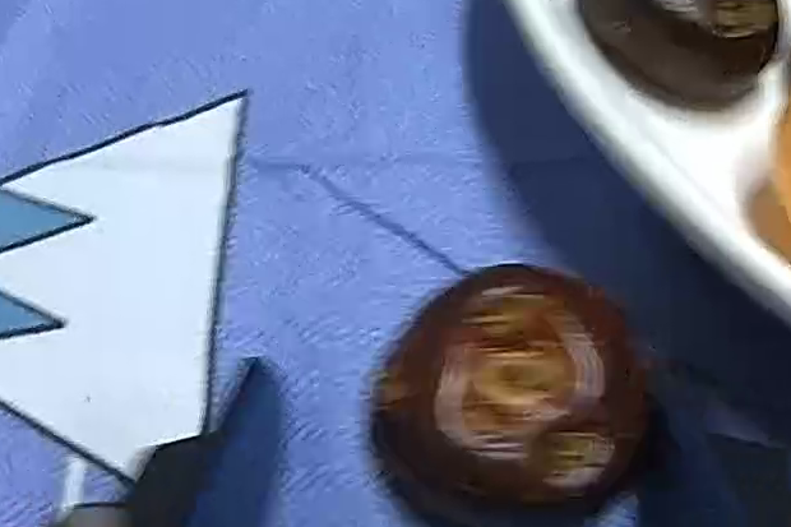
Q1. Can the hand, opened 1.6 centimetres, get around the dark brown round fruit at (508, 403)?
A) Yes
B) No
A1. B)

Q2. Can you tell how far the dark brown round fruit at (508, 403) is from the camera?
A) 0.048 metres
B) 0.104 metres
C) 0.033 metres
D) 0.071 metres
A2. B)

